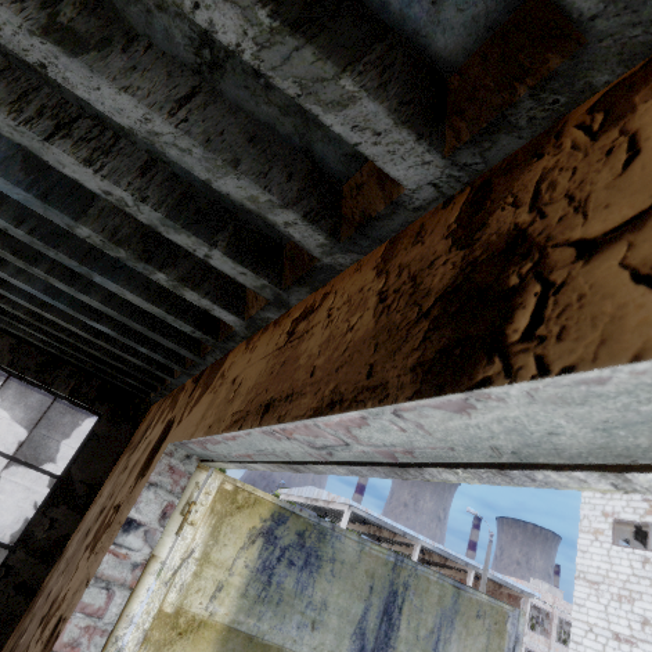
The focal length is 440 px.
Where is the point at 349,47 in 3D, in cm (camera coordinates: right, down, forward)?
(5, -63, 96)

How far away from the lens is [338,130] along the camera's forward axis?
1.09m

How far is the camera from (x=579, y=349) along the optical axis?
0.53 m

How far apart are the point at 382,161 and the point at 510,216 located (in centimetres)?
42

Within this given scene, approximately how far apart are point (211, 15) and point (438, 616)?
12.4 ft

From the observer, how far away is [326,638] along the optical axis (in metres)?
2.97

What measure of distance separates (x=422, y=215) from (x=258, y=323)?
1.30 m

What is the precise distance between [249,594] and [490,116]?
9.81 feet

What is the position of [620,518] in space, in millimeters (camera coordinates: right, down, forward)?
(12232, 7901, 18292)

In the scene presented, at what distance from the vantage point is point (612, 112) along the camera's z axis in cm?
72

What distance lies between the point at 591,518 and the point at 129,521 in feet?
72.5

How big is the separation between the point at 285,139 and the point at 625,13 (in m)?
0.96

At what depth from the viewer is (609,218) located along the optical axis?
60 centimetres

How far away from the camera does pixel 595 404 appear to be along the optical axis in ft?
1.85

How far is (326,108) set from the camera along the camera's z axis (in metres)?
1.05

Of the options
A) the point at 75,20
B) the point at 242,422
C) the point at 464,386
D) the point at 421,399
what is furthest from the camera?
the point at 242,422

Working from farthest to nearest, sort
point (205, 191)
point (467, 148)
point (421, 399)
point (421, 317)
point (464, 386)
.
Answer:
point (205, 191), point (467, 148), point (421, 317), point (421, 399), point (464, 386)

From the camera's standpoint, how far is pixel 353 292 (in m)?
1.39

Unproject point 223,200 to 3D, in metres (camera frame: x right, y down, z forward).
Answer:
(-0.42, -0.52, 1.82)

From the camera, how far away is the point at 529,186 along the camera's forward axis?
32.6 inches

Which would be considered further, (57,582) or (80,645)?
(57,582)

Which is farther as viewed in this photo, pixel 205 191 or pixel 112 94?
pixel 205 191
